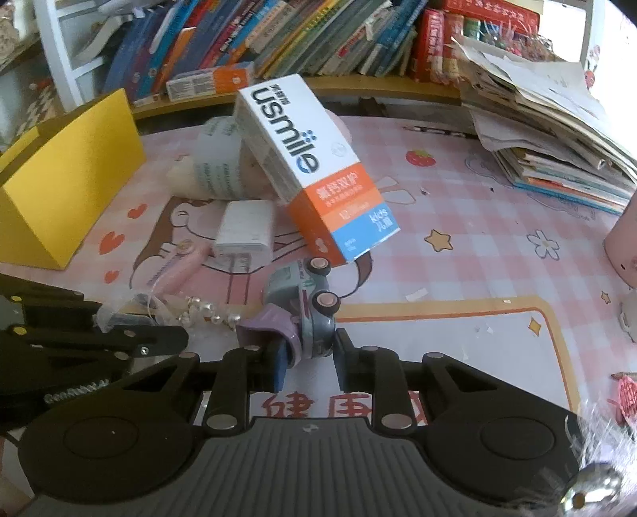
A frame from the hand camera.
Operator: The surface at column 286, row 164 is it farther from camera than the surface at column 228, row 421? Answer yes or no.
Robot: Yes
Operator: does the surface at column 304, row 394 sit closer to the lens than the surface at column 200, row 240 does
Answer yes or no.
Robot: Yes
Operator: Give me the depth of the surface at column 387, row 140.
Robot: 14.0 in
Operator: For this image, is the camera closer to the surface at column 524, row 59 or not, when compared with the surface at column 315, row 434? Answer yes or no.
Robot: No
Operator: Can you measure the surface at column 524, row 59 to the surface at column 228, row 421?
Robot: 23.3 in
